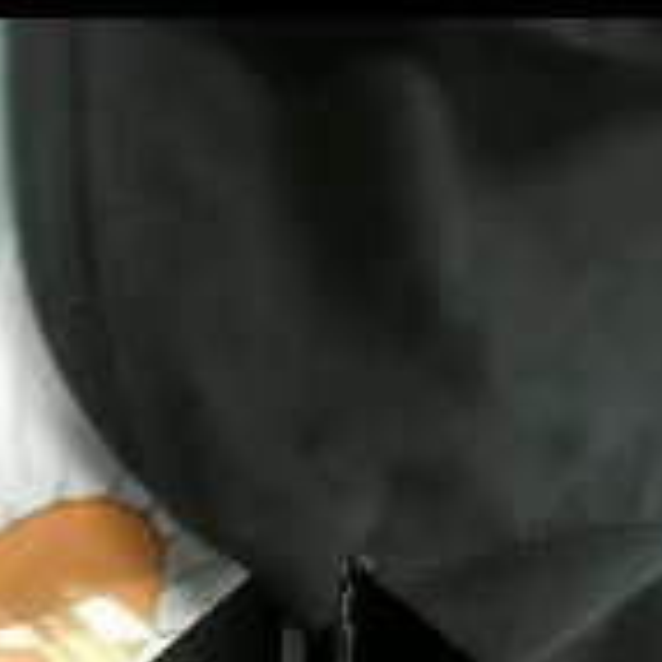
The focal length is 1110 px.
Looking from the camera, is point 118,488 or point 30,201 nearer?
point 30,201

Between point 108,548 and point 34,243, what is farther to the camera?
point 108,548

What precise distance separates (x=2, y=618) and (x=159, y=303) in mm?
47

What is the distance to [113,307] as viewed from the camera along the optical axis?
13.4 centimetres

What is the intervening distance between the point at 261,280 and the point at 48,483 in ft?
0.125

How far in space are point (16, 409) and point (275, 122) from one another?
4.7 cm

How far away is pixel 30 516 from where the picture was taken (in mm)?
140

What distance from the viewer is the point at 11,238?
12.5 centimetres

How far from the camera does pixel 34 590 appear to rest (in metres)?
0.145

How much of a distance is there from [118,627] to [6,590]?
0.022 metres

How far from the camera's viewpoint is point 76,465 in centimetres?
14.3

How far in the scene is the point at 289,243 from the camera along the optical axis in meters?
0.149

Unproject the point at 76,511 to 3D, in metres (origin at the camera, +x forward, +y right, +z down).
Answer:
(0.146, -0.034, 0.024)

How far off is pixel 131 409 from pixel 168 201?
0.092ft

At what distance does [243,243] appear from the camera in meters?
0.143

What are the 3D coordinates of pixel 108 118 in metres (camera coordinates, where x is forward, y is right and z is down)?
(0.125, -0.024, -0.023)

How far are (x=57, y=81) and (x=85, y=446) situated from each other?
0.047 metres

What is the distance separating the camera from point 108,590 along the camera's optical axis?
155 millimetres

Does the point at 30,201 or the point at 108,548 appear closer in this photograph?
the point at 30,201

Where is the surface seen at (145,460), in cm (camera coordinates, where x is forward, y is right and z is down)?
(14.9, -2.5, 1.7)

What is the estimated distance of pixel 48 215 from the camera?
0.412 feet
